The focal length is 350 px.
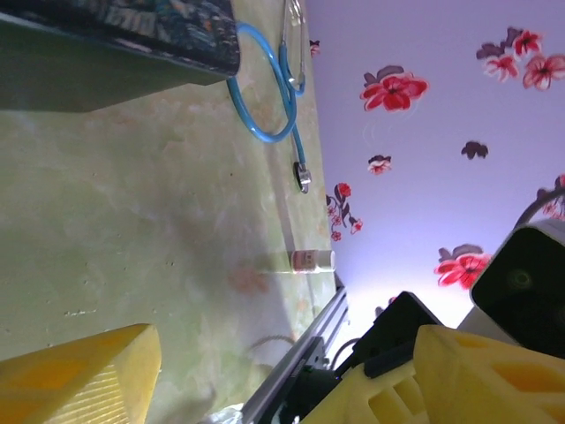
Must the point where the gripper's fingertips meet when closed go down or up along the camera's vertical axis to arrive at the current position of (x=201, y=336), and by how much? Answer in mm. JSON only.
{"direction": "down", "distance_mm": 59}

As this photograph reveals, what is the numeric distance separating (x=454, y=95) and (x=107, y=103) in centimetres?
61.5

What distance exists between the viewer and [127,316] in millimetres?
187

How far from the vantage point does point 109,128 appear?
0.19m

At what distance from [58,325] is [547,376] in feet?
0.57

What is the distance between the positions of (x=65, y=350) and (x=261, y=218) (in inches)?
11.43

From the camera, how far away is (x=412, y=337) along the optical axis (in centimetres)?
15.8

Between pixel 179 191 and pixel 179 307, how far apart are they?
78 millimetres

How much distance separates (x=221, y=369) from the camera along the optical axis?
0.27 m

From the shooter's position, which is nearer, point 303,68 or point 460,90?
point 303,68

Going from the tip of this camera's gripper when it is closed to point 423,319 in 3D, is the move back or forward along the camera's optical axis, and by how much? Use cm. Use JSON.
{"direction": "forward", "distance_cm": 6.2}

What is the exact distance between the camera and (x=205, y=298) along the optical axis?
257 mm

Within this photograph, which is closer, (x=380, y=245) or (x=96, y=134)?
(x=96, y=134)

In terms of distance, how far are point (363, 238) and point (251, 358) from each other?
42.6cm

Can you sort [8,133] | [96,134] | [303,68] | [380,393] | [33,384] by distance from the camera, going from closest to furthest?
1. [33,384]
2. [380,393]
3. [8,133]
4. [96,134]
5. [303,68]

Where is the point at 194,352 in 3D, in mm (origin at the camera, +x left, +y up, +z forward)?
(61, -97, 238)

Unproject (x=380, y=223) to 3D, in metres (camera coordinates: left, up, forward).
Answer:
(-0.189, -0.024, 0.674)

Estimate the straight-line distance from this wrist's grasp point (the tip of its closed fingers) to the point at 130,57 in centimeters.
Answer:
8.5

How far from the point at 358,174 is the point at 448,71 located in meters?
0.24

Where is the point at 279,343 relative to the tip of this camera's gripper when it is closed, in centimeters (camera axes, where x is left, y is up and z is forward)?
(0.4, -11.2, 27.8)

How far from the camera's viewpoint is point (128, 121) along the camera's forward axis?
0.20 m

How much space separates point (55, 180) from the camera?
157 millimetres

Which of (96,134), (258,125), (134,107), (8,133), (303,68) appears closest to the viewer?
(8,133)

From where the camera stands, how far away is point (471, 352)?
0.07 metres

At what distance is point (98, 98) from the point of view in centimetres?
14.4

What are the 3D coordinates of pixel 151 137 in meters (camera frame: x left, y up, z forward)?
(0.083, 0.047, 0.219)
